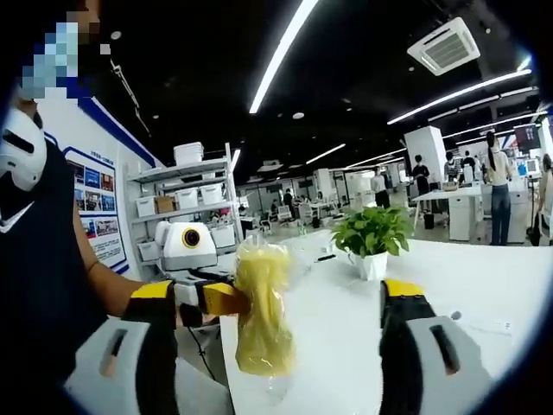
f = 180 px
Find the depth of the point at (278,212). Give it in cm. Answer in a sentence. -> The point at (278,212) sits about 580 cm away.
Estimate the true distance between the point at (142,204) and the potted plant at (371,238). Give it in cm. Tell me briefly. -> Somewhere around 243 cm.
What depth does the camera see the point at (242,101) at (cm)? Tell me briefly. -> 253 cm.
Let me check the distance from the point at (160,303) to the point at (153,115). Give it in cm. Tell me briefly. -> roughly 314 cm
